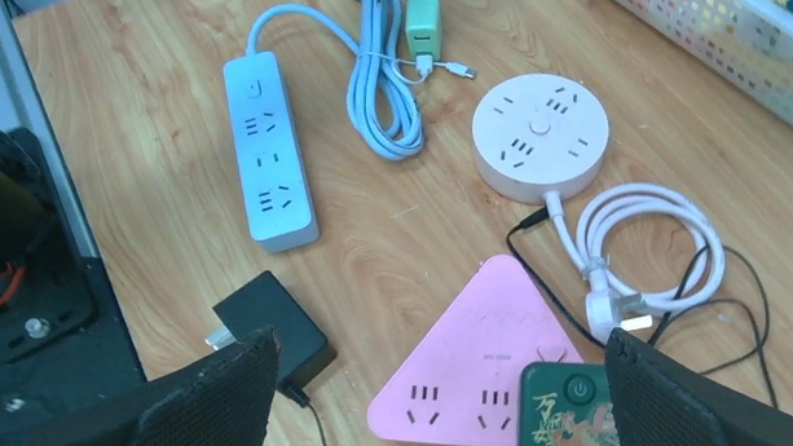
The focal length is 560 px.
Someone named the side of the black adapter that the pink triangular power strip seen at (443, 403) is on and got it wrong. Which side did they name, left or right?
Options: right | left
left

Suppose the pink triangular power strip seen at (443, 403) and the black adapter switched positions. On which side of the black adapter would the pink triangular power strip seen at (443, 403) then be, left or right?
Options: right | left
left

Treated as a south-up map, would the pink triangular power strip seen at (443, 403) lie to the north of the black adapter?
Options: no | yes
yes

